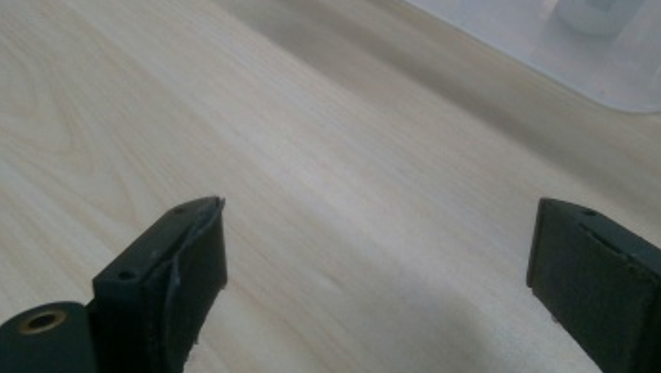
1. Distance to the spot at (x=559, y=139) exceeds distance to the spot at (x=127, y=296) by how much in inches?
3.7
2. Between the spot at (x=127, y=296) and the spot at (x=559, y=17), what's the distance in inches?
7.9
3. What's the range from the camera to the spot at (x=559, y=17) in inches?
7.2
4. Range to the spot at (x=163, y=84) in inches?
7.1
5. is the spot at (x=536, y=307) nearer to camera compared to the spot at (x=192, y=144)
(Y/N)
Y
